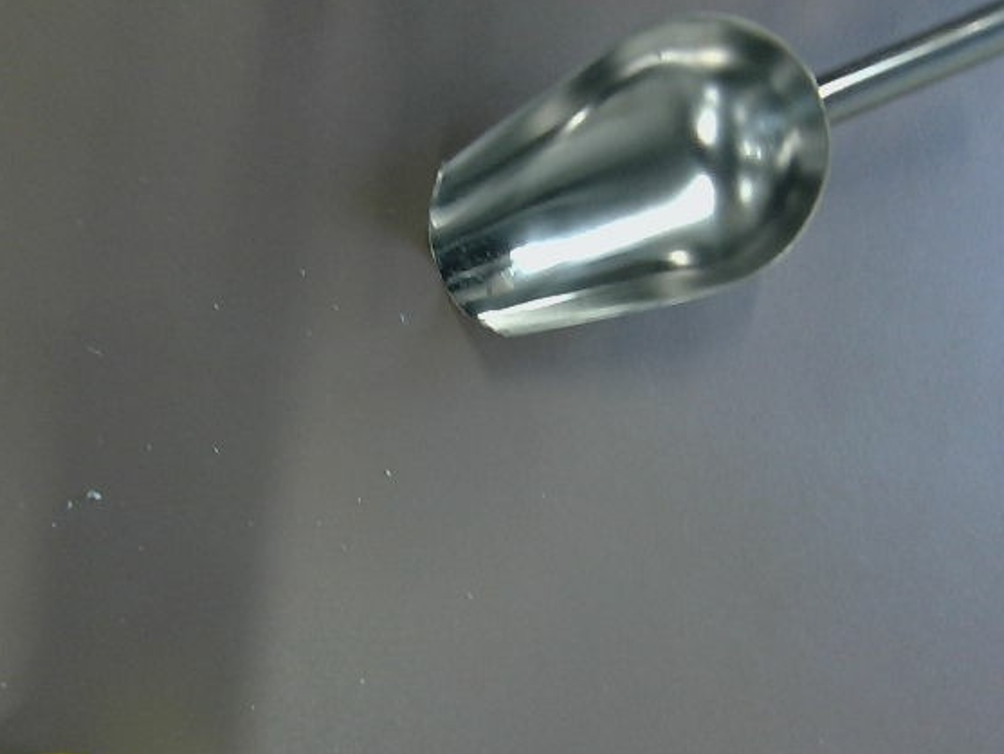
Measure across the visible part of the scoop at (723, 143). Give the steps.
Physical size ≈ 9.4 cm
Edge pixels: (651, 30), (789, 246)
Size in pixels = √((789 − 651)² + (246 − 30)²) = 256 px
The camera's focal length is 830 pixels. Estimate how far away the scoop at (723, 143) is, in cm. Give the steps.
Distance = focal length × physical size / size in pixels = 830 × 9.4 / 256 = 30.5 cm
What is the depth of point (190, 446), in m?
0.34
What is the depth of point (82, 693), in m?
0.34
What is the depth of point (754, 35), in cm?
30.0
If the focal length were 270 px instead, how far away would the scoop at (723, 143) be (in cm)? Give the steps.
Distance = focal length × physical size / size in pixels = 270 × 9.4 / 256 = 9.9 cm
